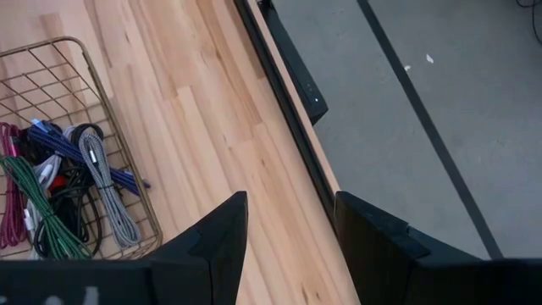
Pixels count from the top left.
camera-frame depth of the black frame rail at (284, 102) The black frame rail at (284, 102) sits about 0.480m away.
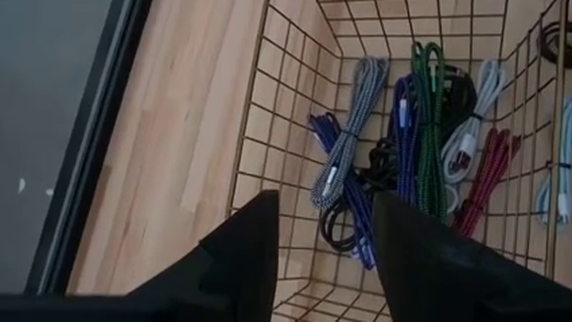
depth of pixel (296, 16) Pixel (296, 16) sits about 0.488m away.
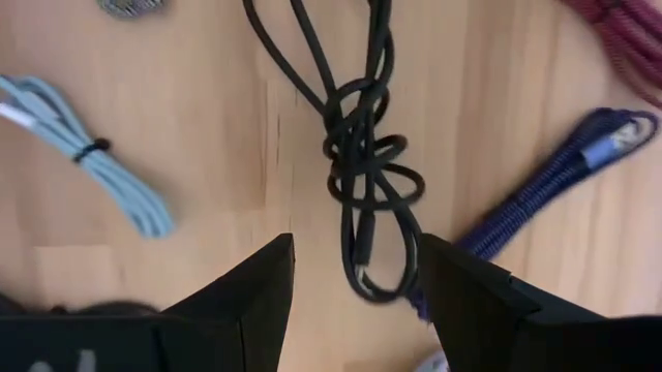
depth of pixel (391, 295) Pixel (391, 295) sits about 0.204m away.
